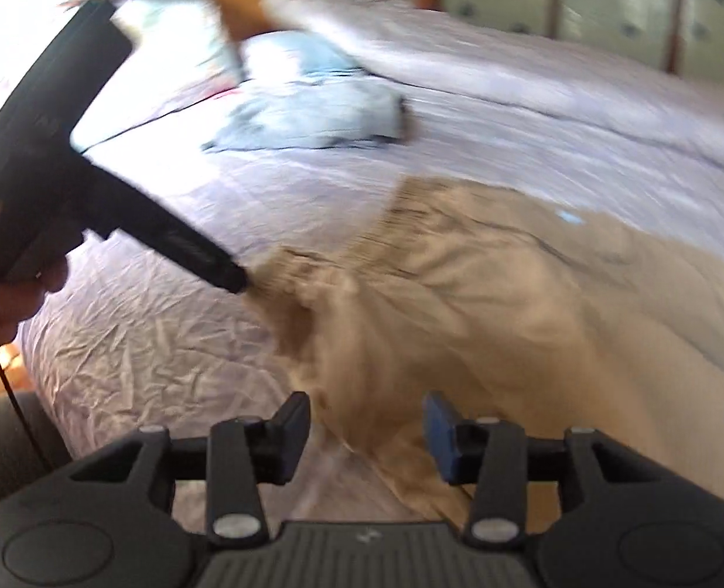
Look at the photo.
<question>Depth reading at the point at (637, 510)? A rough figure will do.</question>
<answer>0.05 m</answer>
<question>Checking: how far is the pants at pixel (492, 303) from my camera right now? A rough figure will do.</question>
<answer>0.28 m</answer>
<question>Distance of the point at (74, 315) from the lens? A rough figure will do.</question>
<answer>0.30 m</answer>
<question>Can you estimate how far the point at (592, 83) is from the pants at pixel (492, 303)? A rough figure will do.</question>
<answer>0.78 m</answer>
